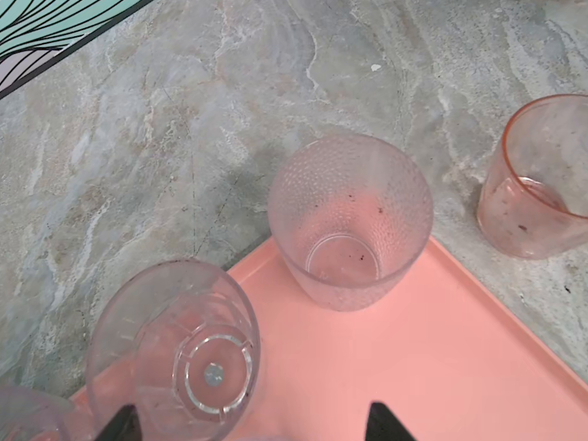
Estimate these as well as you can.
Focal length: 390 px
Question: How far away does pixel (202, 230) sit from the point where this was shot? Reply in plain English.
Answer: Roughly 30.7 cm from the viewpoint.

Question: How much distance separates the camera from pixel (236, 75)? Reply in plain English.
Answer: It's 36.7 cm away.

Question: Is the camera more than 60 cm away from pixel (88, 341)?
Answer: nope

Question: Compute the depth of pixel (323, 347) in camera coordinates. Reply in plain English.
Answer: 26.3 cm or so.

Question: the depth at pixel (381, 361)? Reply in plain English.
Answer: Pixel (381, 361) sits about 25.7 cm away.

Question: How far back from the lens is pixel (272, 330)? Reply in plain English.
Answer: Depth: 26.9 cm.

